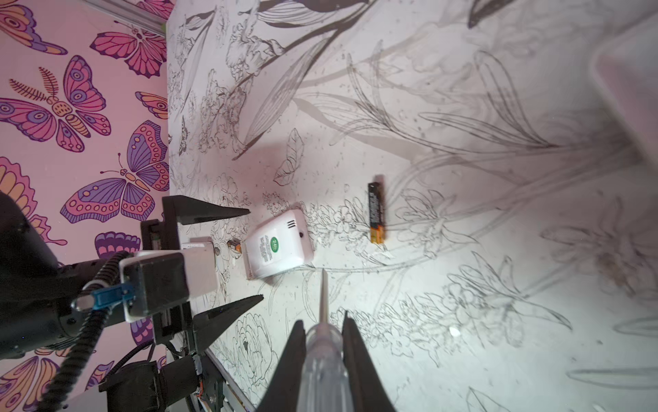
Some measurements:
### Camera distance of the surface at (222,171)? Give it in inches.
15.3

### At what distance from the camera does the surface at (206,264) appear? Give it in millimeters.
163

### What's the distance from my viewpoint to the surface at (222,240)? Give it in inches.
15.4

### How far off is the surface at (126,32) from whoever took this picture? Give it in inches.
24.4

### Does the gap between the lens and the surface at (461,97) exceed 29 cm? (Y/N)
N

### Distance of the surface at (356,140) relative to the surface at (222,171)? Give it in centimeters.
27.6

